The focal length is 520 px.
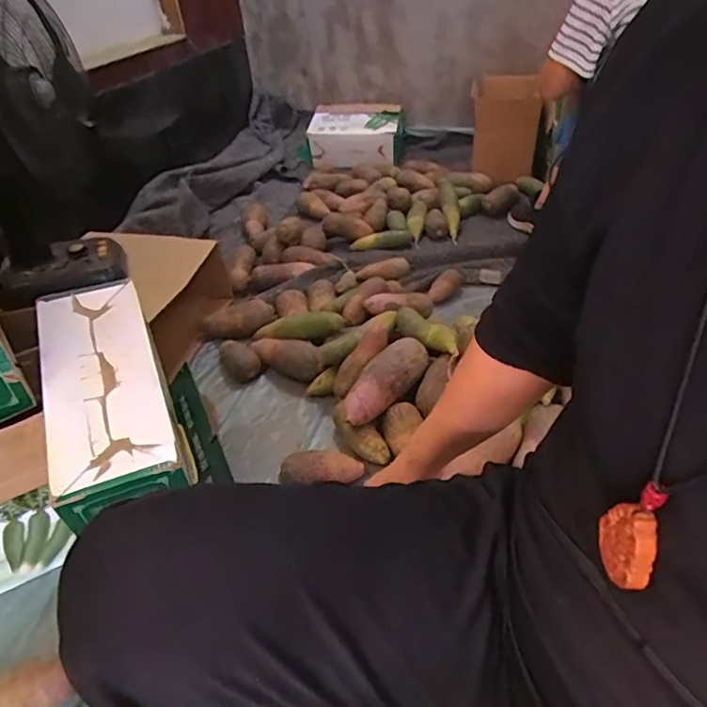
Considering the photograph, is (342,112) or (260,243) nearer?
(260,243)

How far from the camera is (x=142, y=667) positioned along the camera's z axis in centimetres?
27.5

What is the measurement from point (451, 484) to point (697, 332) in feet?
0.844

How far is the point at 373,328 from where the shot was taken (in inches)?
40.08

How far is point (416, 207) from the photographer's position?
5.391ft

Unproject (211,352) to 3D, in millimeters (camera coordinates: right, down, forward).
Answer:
(-324, -3, 1188)

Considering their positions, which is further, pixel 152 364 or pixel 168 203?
pixel 168 203

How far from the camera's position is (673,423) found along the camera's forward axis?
0.210 meters

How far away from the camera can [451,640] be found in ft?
1.072

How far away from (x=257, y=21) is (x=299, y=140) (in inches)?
18.11

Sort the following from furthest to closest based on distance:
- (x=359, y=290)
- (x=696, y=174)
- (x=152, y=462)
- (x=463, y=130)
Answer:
(x=463, y=130), (x=359, y=290), (x=152, y=462), (x=696, y=174)

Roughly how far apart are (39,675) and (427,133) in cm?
209.8

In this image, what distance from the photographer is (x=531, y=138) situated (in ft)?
6.129

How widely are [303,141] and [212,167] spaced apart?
0.515m

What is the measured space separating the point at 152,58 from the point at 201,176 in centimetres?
36.2

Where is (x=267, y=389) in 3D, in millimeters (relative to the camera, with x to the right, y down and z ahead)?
(-177, 75, 1078)

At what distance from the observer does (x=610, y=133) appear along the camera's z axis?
0.772ft

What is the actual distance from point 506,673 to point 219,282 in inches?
46.12

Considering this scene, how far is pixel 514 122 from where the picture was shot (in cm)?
185.7

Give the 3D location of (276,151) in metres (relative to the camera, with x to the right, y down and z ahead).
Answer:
(-0.319, -0.838, 2.173)

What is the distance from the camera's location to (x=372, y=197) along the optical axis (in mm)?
1719

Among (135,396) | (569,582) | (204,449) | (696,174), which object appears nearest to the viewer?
(696,174)

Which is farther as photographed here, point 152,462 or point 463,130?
point 463,130
